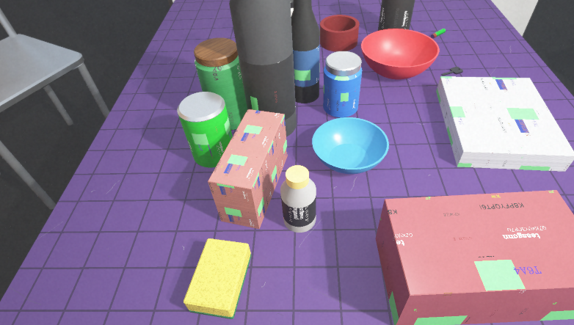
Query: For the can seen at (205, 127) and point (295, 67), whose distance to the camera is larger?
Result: point (295, 67)
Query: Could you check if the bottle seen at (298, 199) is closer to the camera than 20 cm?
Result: no
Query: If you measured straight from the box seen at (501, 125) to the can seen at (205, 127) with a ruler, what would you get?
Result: 48.6 cm
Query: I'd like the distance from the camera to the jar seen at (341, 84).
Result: 62.7 cm
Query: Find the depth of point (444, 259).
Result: 37.7 cm
